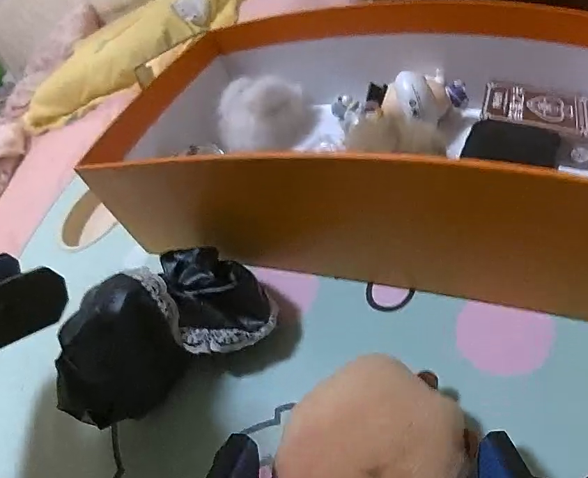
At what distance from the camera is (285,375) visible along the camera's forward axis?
6.19 inches

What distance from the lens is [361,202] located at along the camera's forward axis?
13.3 cm

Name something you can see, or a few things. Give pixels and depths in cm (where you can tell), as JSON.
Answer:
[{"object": "tan plush toy", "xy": [375, 463], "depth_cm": 10.2}, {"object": "black lace-trimmed pouch", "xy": [138, 343]}, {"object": "orange box", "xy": [410, 225], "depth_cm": 13.3}]

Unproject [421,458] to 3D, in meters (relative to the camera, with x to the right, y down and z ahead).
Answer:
(0.033, 0.057, 0.099)

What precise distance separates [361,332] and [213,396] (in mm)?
64

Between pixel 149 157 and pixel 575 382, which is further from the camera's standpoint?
pixel 149 157

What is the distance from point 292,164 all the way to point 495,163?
59mm

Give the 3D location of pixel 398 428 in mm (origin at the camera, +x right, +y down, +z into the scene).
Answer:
(28, 51, 106)

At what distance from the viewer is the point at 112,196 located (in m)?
0.191

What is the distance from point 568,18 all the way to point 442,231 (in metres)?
0.137

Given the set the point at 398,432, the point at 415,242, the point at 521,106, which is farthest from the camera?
the point at 521,106

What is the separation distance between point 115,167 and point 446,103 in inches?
6.23

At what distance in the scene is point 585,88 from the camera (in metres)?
0.174

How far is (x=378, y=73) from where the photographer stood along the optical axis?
232 mm

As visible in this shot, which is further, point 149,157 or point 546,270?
point 149,157

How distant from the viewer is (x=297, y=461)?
0.110 metres

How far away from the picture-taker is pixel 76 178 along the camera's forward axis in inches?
13.03

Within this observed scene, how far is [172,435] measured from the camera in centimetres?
15.6
